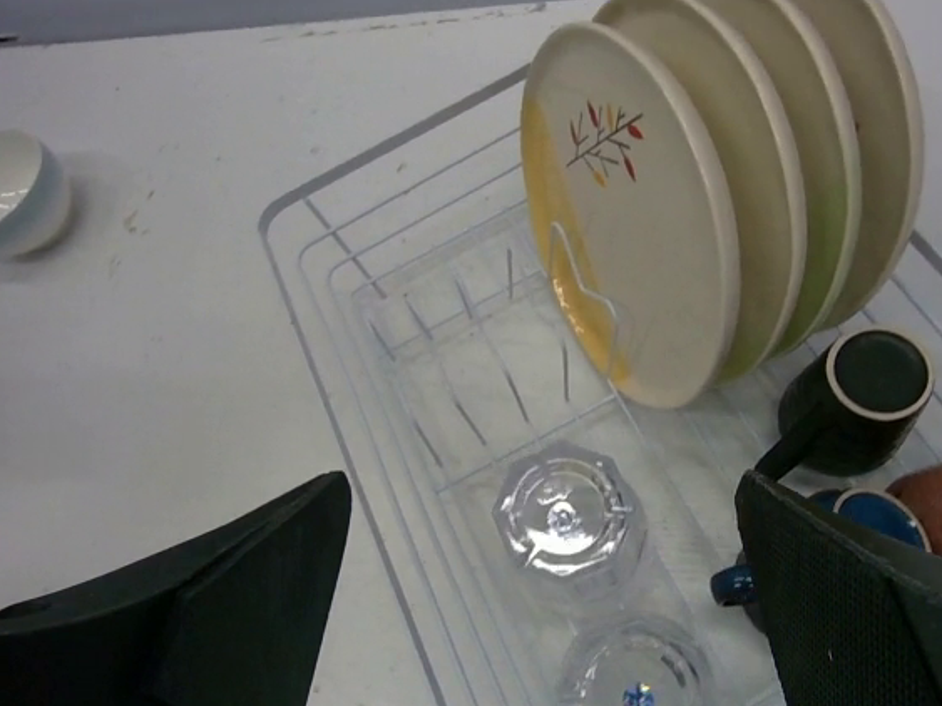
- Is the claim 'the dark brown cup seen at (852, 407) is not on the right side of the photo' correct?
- No
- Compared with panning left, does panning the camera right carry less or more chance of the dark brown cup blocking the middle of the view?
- More
